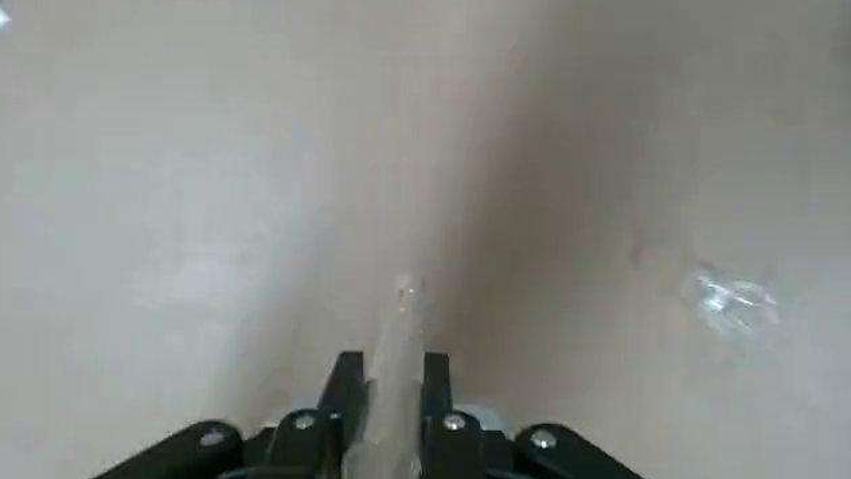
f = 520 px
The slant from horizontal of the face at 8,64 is 0°.
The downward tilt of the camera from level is 78°.
